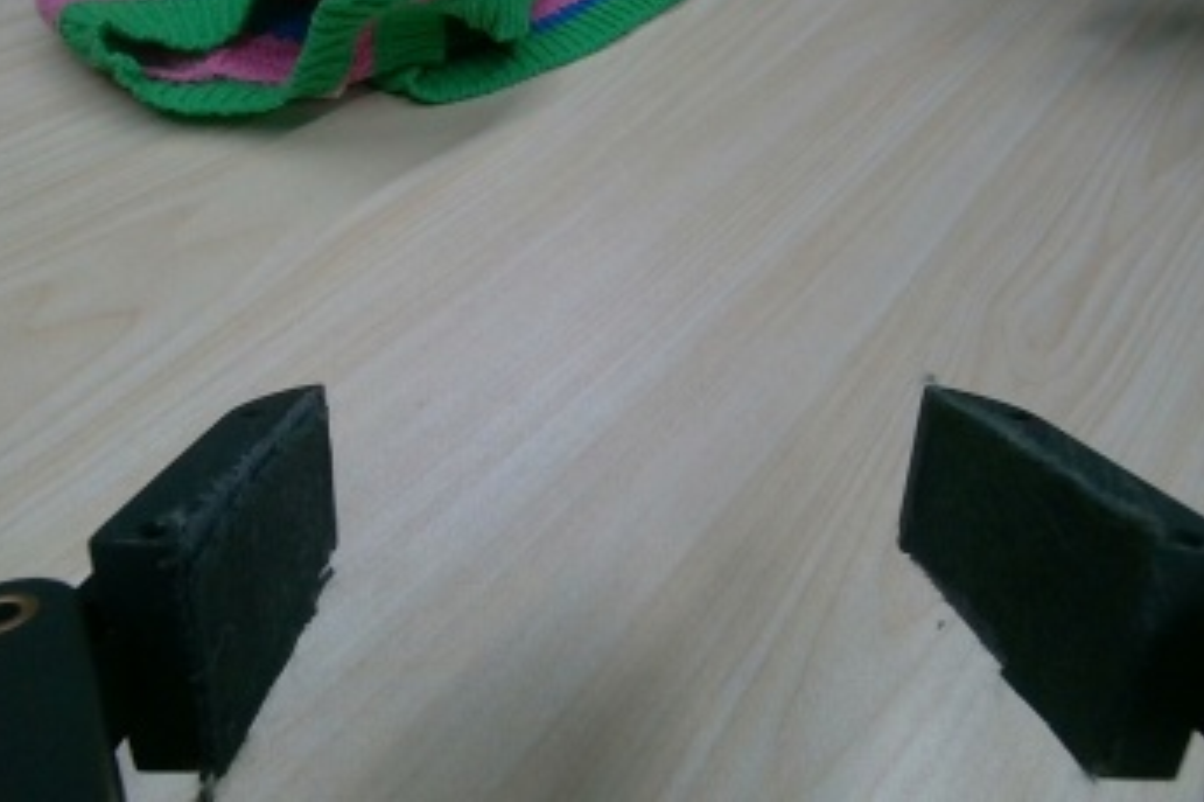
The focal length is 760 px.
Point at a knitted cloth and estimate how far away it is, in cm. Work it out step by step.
Pixel: (225, 40)
Edge pixels: (64, 38), (614, 38)
Size in the image = 614 - 64 = 550 px
Actual size ≈ 16.8 cm
Depth = focal length · actual size / size in the image = 760 · 16.8 / 550 = 23.2 cm
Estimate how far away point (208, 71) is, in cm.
22.2
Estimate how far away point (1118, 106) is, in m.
0.268
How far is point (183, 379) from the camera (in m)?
0.168
